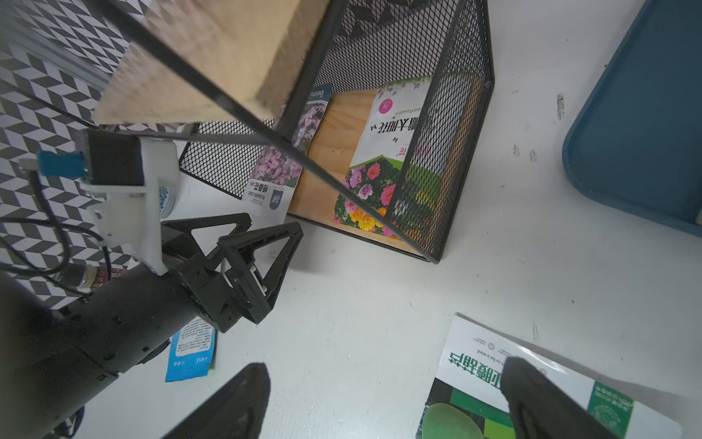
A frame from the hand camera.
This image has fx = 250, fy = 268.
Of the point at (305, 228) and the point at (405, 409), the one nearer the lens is the point at (405, 409).
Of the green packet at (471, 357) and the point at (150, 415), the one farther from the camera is the point at (150, 415).
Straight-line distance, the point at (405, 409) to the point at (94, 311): 9 inches.
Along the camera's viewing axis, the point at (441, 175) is 7 inches out.
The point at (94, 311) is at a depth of 6 inches.
